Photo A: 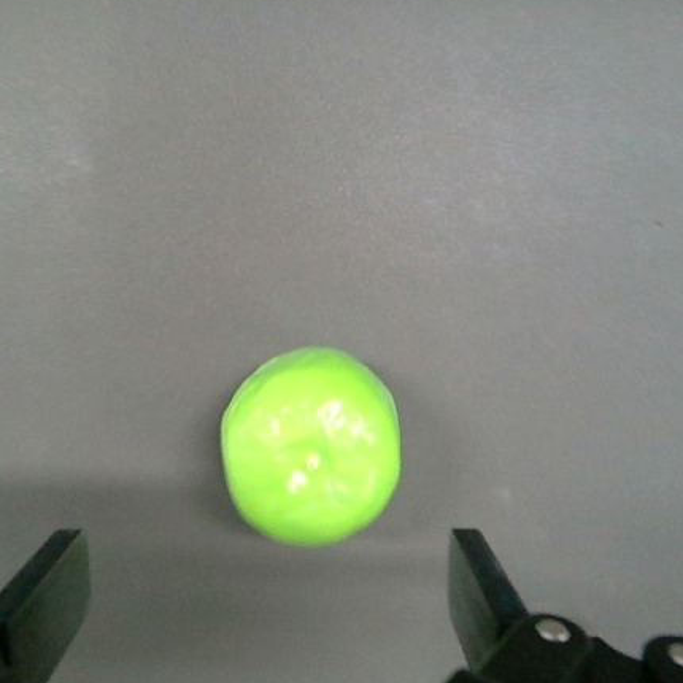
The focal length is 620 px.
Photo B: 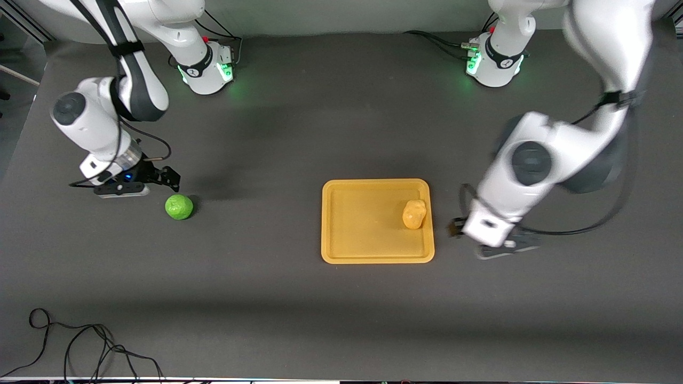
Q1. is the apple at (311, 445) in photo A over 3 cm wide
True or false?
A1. True.

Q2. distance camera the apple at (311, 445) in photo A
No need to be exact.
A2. Looks like 22 cm.

